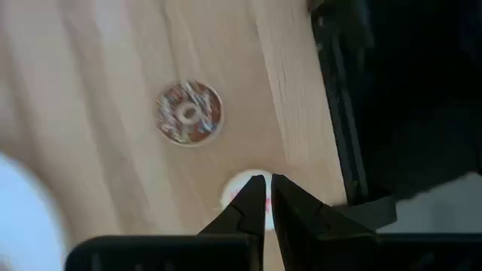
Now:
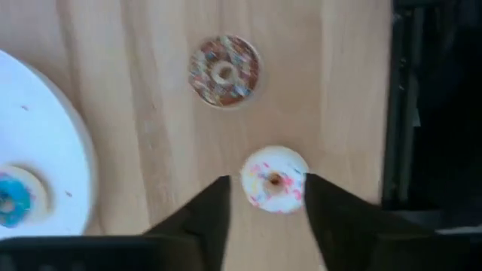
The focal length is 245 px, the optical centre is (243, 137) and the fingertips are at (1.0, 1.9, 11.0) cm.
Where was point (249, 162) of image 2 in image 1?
[227, 189]
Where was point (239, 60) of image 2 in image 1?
[201, 99]
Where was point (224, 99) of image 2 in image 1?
[192, 137]
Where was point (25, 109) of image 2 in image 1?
out of view
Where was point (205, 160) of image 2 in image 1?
[183, 198]
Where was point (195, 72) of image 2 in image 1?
[161, 117]
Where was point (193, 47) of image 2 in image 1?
[156, 95]
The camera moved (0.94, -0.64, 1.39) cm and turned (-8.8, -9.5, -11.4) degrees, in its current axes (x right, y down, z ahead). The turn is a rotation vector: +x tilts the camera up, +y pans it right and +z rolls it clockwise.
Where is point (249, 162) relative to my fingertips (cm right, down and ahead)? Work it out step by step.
Match in image 1: (227, 189)
Lens distortion: small
Corrected for the turn = (227, 189) rotated by (8.8, 9.5, 11.4) degrees = (261, 151)
Disparity in x = 261 - 249 = 12 px
Pixels from centre = 261 - 243 = 18 px
Depth = (focal length · move right - pixels from centre · move ahead) / disparity = (245 · 0.94 - 18 · 1.39) / 12 = (230.3 - 25.02) / 12 = 205.28 / 12 = 17.1 cm
Right of the camera = (x - centre x) · depth / focal length = (249 - 243) · 17.1 / 245 = 0.4 cm
Down from the camera = (y - centre y) · depth / focal length = (162 - 137) · 17.1 / 245 = 1.7 cm
From the fingertips = (right, down, depth) - fingertips = (0.4, 1.7, 17.1) - (1.0, 1.9, 11.0) = (-0.6, -0.2, 6.1) cm
Would the fingertips close on that exact spot? no
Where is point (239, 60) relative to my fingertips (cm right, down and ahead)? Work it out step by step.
Match in image 1: (201, 99)
Lens distortion: small
Corrected for the turn = (201, 99) rotated by (8.8, 9.5, 11.4) degrees = (253, 56)
Disparity in x = 253 - 239 = 14 px
Pixels from centre = 253 - 243 = 10 px
Depth = (focal length · move right - pixels from centre · move ahead) / disparity = (245 · 0.94 - 10 · 1.39) / 14 = (230.3 - 13.9) / 14 = 216.4 / 14 = 15.5 cm
Right of the camera = (x - centre x) · depth / focal length = (239 - 243) · 15.5 / 245 = -0.3 cm
Down from the camera = (y - centre y) · depth / focal length = (60 - 137) · 15.5 / 245 = -4.9 cm
From the fingertips = (right, down, depth) - fingertips = (-0.3, -4.9, 15.5) - (1.0, 1.9, 11.0) = (-1.3, -6.8, 4.5) cm
Would the fingertips close on that exact spot? no
